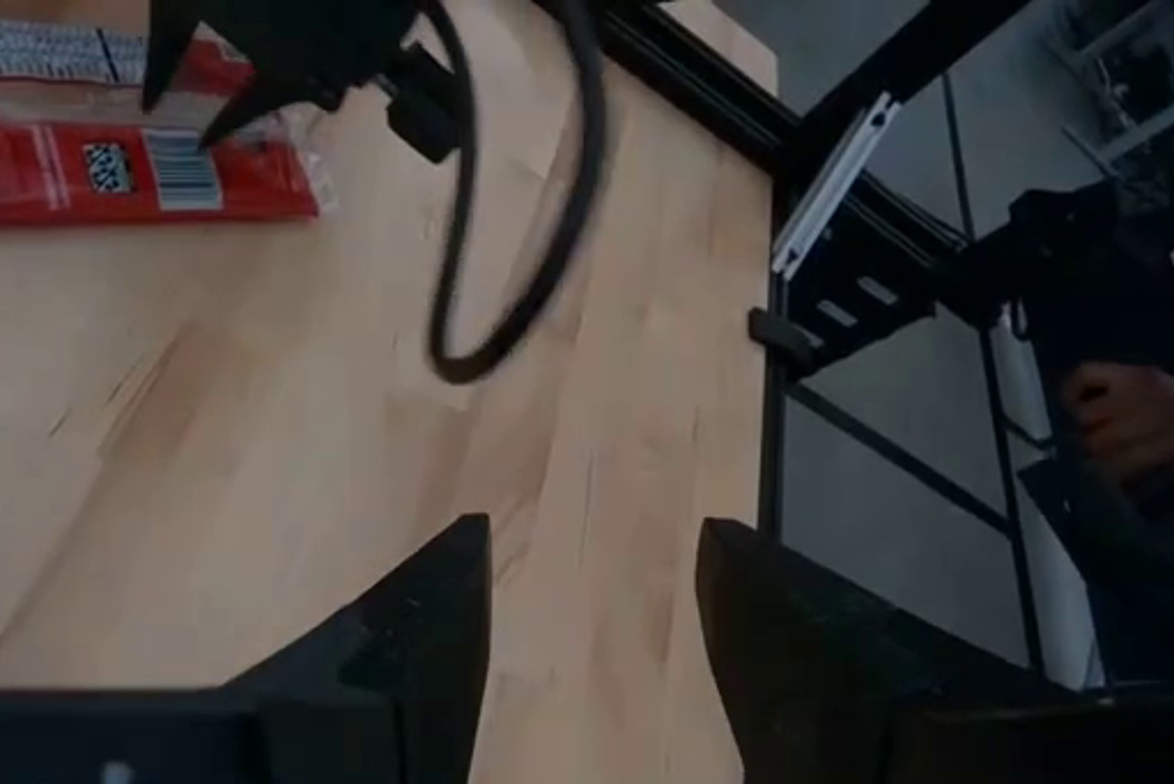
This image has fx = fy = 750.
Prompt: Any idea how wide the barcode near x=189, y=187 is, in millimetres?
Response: 26 millimetres

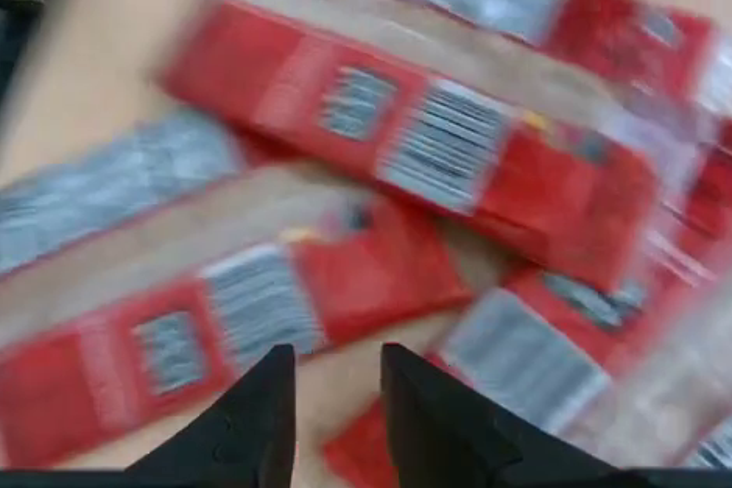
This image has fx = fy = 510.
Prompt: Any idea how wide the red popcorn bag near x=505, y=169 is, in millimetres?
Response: 43 millimetres

